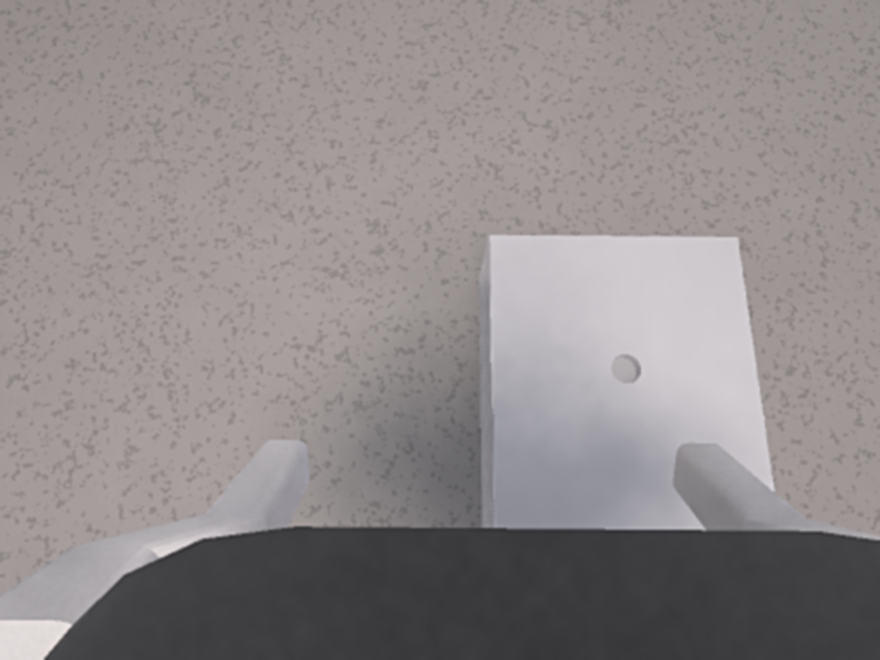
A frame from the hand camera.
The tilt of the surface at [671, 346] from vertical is 90 deg.
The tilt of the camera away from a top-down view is 15 deg.
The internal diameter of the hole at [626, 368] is 1cm.
